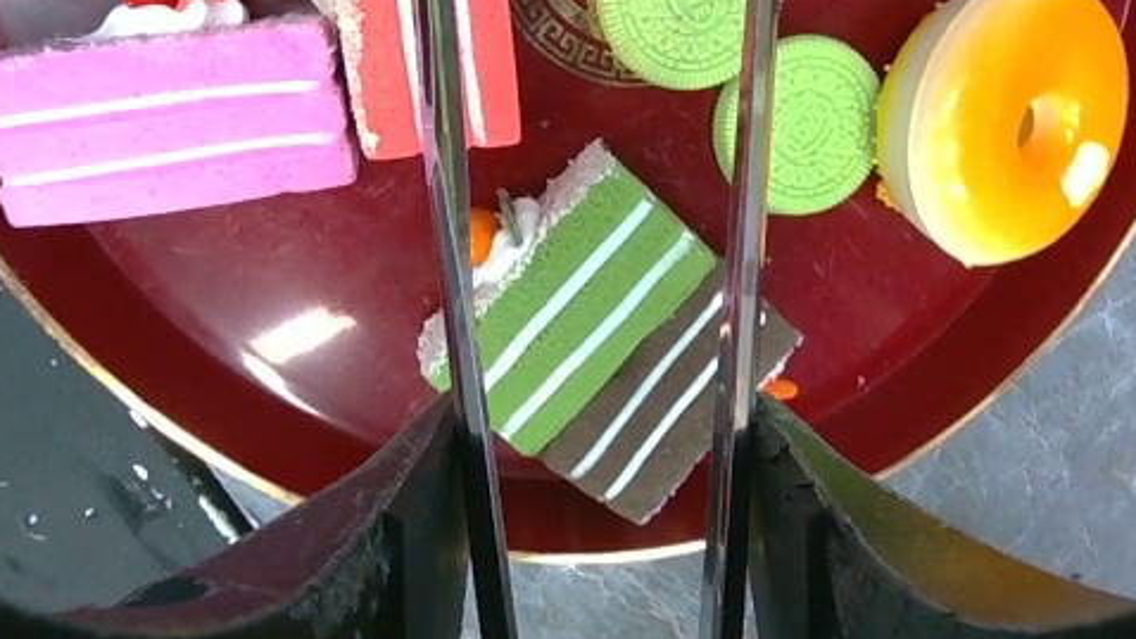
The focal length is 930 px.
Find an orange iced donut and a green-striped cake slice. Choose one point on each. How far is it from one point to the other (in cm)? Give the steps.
Orange iced donut: pixel (1006, 96), depth ≈ 21.3 cm
Green-striped cake slice: pixel (614, 264), depth ≈ 20.8 cm
Gap in the image plane ≈ 9.8 cm
Depth gap = 21.3 − 20.8 = 0.5 cm
Total distance = √(gap in the image plane² + depth gap²) = √(9.8² + 0.5²) = 9.8 cm
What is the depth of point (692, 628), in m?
0.284
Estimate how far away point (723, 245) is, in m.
0.241
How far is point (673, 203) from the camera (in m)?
0.236
